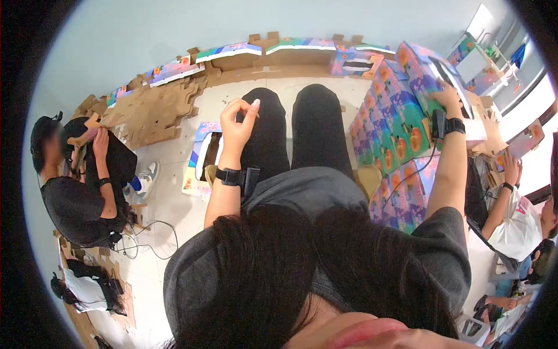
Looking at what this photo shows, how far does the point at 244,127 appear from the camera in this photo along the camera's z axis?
329 millimetres

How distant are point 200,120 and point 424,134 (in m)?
1.26

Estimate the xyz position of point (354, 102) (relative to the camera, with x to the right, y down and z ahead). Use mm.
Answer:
(463, -536, 1232)

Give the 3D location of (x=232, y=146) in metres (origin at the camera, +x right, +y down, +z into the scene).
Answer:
(-0.124, -0.053, 0.344)

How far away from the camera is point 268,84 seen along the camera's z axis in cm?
120.8

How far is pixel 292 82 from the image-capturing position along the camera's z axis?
1211mm

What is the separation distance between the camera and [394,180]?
2.144 ft

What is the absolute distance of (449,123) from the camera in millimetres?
283

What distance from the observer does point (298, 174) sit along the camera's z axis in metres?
0.45

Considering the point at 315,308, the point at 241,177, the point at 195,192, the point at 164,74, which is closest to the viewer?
the point at 315,308

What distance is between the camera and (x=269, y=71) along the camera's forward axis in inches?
48.61

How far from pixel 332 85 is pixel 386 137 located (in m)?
0.78

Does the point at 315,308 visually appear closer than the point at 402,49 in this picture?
Yes

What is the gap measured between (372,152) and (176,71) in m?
1.53

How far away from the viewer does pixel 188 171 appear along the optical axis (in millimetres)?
757

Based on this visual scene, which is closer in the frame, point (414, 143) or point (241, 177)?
point (241, 177)

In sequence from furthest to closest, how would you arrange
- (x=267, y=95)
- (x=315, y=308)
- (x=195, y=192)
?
(x=195, y=192)
(x=267, y=95)
(x=315, y=308)

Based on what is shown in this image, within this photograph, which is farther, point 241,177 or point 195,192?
point 195,192

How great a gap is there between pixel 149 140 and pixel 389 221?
5.068 ft

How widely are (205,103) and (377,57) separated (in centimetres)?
133.5

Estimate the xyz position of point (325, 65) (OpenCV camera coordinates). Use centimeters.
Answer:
(24.9, -82.5, 117.2)

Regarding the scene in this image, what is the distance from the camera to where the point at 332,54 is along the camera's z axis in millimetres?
1049

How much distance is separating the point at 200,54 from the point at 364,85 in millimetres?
1276
